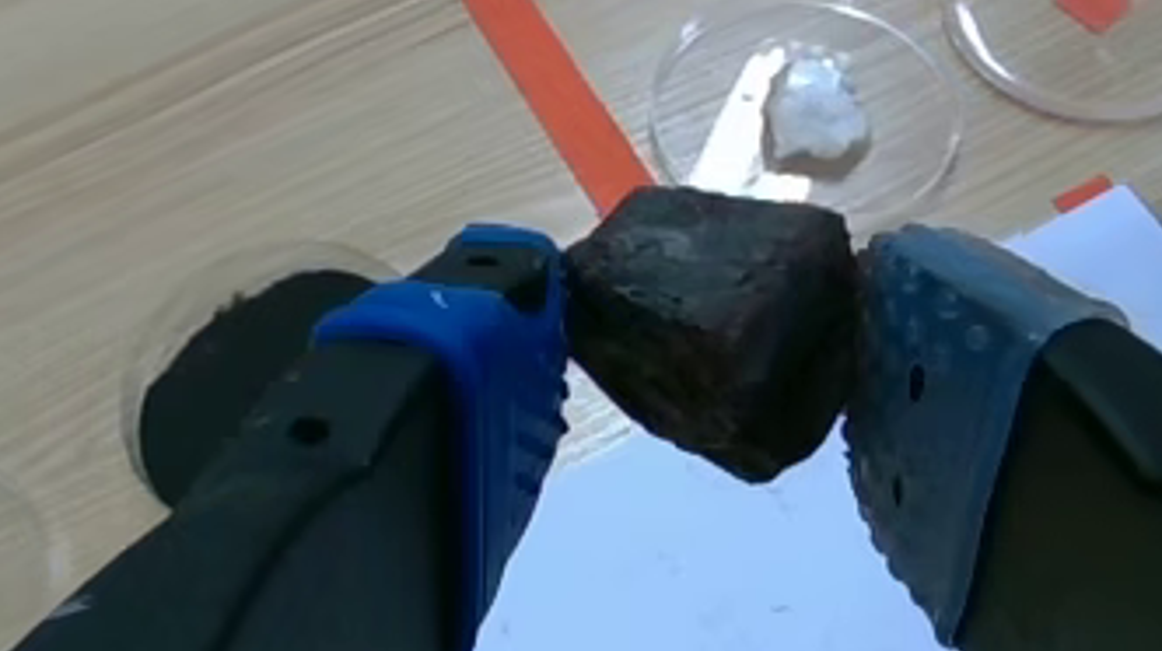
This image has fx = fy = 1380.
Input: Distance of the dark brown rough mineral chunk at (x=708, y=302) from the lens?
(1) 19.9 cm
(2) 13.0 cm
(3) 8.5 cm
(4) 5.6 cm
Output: (2) 13.0 cm
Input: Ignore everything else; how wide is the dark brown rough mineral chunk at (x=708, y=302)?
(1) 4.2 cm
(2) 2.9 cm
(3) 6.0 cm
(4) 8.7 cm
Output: (2) 2.9 cm
